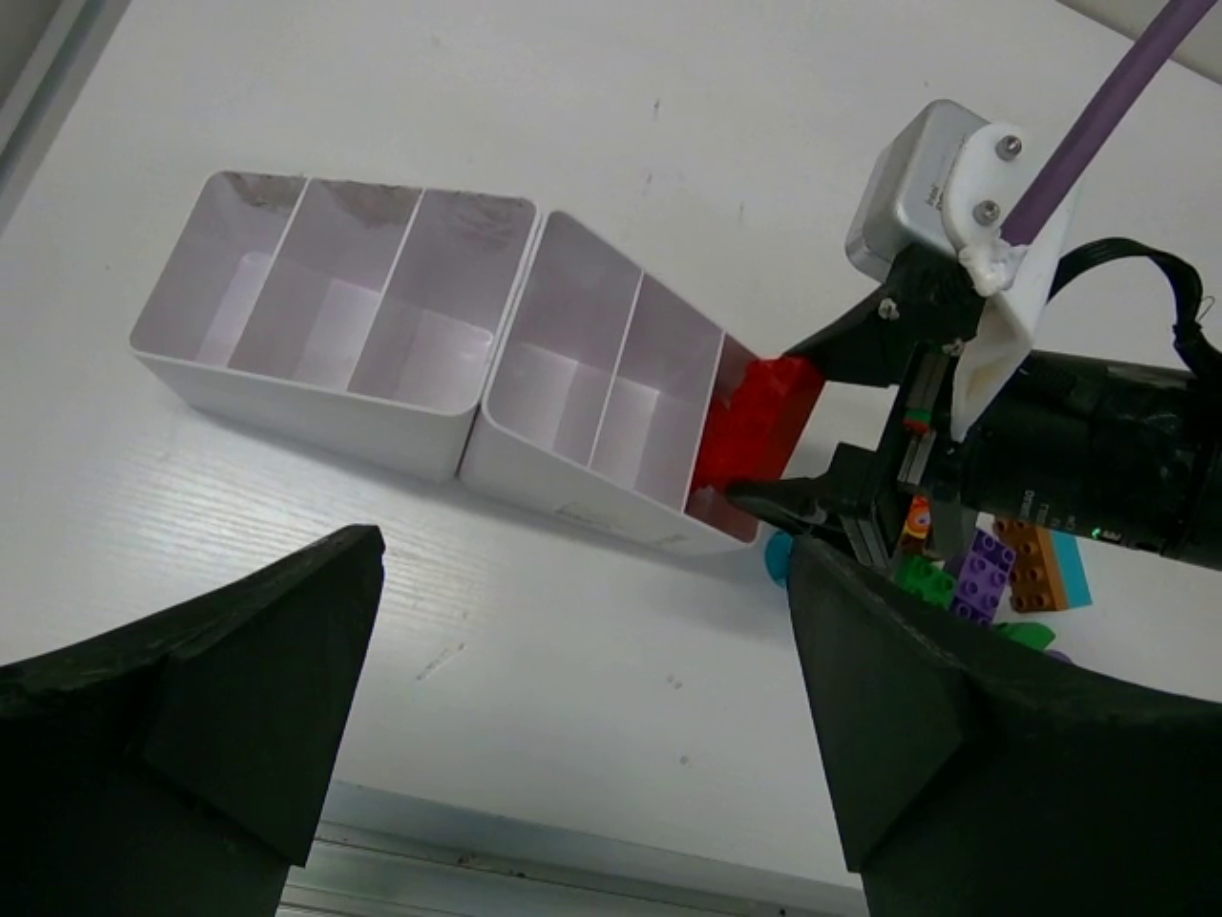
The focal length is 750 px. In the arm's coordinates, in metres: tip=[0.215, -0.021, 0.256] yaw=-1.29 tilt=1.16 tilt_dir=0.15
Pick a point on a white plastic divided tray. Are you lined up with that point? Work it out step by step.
White plastic divided tray: pixel (346, 316)
Spot straight below the gripper: (460, 618)
Offset right in the picture ≈ -0.069 m
Offset up in the picture ≈ 0.153 m
Picture right, in the arm's axes = (cos(yaw), sin(yaw)) = (cos(-1.29), sin(-1.29)) = (0.277, -0.961)
Picture up, in the arm's axes = (-sin(yaw), cos(yaw)) = (0.961, 0.277)
Move = offset right × picture right + offset up × picture up = -0.069 × (0.277, -0.961) + 0.153 × (0.961, 0.277) = (0.128, 0.109) m
New position = tip + move = (0.215, -0.021) + (0.128, 0.109) = (0.343, 0.088) m
Distance to move = √(0.128² + 0.109²) = 0.168 m
Lined up (within 0.02 m)? 0.168 ≥ 0.02, so no
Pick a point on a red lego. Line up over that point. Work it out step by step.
Red lego: pixel (753, 430)
Spot straight below the gripper: (460, 618)
Offset right in the picture ≈ 0.123 m
Offset up in the picture ≈ 0.085 m
Picture right, in the arm's axes = (cos(yaw), sin(yaw)) = (cos(-1.29), sin(-1.29)) = (0.277, -0.961)
Picture up, in the arm's axes = (-sin(yaw), cos(yaw)) = (0.961, 0.277)
Move = offset right × picture right + offset up × picture up = 0.123 × (0.277, -0.961) + 0.085 × (0.961, 0.277) = (0.116, -0.095) m
New position = tip + move = (0.215, -0.021) + (0.116, -0.095) = (0.331, -0.116) m
Distance to move = √(0.116² + (-0.095)²) = 0.150 m
Lined up before the move (within 0.02 m)? 0.150 ≥ 0.02, so no
